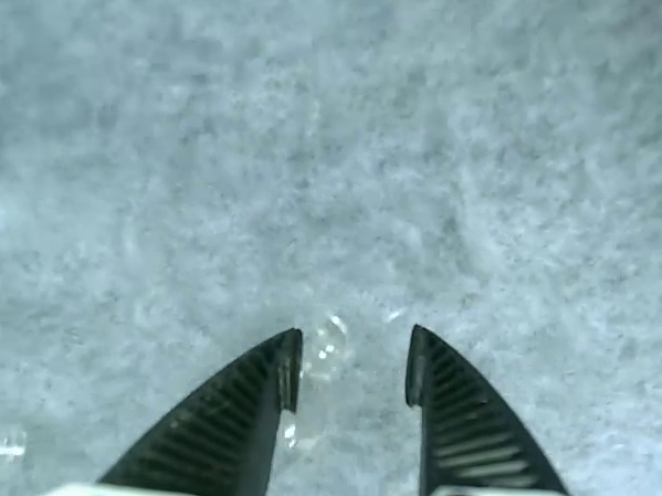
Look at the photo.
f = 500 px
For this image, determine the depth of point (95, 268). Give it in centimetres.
Approx. 14 centimeters.
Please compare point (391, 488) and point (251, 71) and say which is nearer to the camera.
Point (251, 71).
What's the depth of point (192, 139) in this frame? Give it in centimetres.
Approx. 12 centimeters.
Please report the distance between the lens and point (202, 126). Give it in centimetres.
Approx. 12 centimeters.
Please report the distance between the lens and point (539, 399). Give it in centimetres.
Approx. 17 centimeters.
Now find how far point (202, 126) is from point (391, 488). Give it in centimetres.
Approx. 15 centimeters.
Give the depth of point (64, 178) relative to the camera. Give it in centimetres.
Approx. 13 centimeters.
